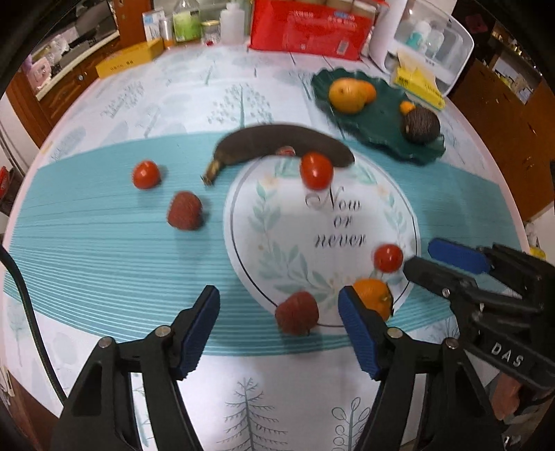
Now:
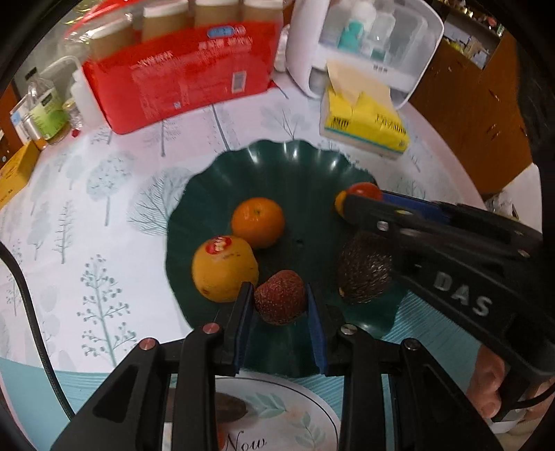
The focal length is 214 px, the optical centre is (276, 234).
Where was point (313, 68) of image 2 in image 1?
[388, 53]
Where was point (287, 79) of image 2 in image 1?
[368, 61]
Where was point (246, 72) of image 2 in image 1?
[348, 43]
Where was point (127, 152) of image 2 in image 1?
[265, 57]
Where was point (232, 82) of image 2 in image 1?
[339, 46]
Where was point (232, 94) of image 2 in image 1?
[336, 54]
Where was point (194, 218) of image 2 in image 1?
[325, 82]
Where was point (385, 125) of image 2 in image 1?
[430, 90]
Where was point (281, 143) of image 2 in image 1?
[370, 76]
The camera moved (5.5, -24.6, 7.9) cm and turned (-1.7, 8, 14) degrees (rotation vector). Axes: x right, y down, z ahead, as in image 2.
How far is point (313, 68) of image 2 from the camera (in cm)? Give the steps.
In image 1: (388, 53)
Lens distortion: too large to triangulate
Estimated depth ≈ 26.2 cm
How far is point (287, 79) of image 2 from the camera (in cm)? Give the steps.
In image 1: (368, 61)
Lens distortion: too large to triangulate
Estimated depth ≈ 35.5 cm
